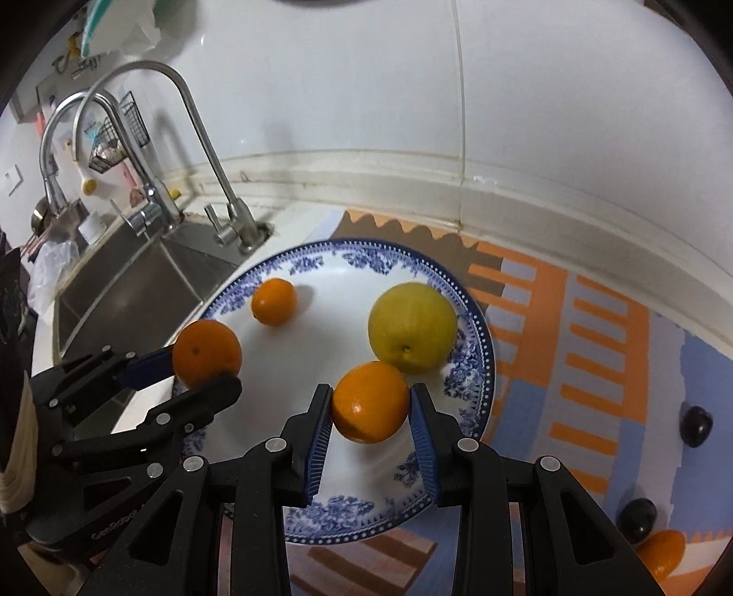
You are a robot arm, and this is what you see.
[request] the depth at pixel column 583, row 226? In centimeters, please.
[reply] 17.4 cm
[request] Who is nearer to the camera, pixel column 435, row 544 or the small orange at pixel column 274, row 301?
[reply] pixel column 435, row 544
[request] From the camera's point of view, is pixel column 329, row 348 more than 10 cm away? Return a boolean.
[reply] true
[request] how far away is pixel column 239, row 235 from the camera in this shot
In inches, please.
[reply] 11.6 in
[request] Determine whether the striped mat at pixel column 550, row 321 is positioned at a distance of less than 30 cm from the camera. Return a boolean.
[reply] true
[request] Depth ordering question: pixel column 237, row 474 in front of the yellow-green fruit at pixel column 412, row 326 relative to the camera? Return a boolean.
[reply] true
